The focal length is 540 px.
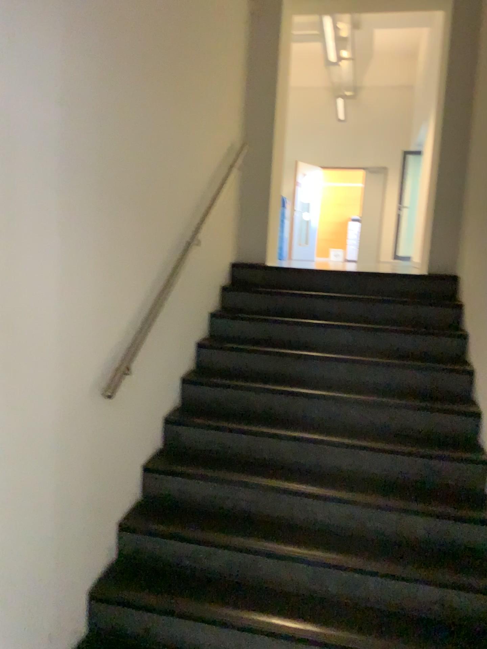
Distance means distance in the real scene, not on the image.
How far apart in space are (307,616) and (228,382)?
141cm

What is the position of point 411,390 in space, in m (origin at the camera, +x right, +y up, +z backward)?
(0.95, -0.41, -3.06)

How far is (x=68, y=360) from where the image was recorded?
189cm

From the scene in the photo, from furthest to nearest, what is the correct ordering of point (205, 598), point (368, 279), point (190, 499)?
point (368, 279) → point (190, 499) → point (205, 598)

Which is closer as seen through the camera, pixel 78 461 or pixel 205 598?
pixel 78 461

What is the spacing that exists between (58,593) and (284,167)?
3774mm

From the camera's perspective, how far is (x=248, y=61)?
4168 mm

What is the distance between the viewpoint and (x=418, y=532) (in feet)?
7.92

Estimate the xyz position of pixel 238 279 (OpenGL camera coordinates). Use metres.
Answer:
(-0.03, 0.29, -4.02)

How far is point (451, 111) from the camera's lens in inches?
155

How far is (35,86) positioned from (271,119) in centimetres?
314

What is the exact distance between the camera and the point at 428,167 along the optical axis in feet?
13.4

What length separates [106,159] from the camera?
2.04 meters

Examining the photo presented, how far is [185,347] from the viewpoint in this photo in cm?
322

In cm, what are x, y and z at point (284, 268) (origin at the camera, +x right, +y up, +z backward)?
(32, 38, -422)

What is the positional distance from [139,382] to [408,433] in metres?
1.44

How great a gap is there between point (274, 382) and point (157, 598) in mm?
1366

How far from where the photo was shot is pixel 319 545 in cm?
240

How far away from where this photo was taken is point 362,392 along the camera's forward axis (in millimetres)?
3074

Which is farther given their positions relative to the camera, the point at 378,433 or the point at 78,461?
the point at 378,433

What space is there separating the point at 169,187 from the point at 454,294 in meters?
2.21

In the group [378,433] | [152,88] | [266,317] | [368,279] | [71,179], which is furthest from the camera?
[368,279]

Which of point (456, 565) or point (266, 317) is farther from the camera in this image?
point (266, 317)
